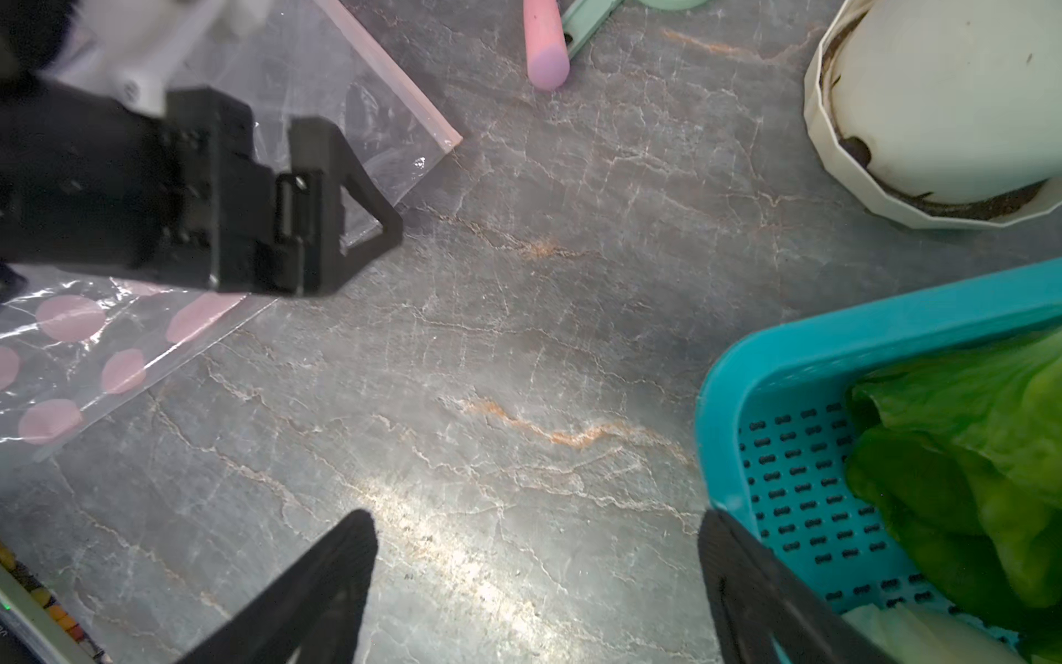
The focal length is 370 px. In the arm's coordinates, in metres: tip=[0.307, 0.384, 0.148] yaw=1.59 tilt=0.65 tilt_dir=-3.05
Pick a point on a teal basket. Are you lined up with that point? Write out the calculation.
Teal basket: at (776, 436)
Where the gripper would land, going straight down: (546, 456)
Offset right in the picture: about 0.133 m
Offset up in the picture: about 0.013 m
Picture right, in the arm's axes = (cos(yaw), sin(yaw)) = (cos(1.59), sin(1.59)) = (-0.019, 1.000)
Picture up, in the arm's axes = (-sin(yaw), cos(yaw)) = (-1.000, -0.019)
Move = offset right * picture right + offset up * picture up = 0.133 * (-0.019, 1.000) + 0.013 * (-1.000, -0.019) = (-0.016, 0.133) m
Goal = tip + move = (0.307, 0.384) + (-0.016, 0.133) = (0.291, 0.517) m
Length of the move = sqrt((-0.016)^2 + 0.133^2) = 0.134 m
Lined up (within 0.02 m)? 0.134 >= 0.02, so no
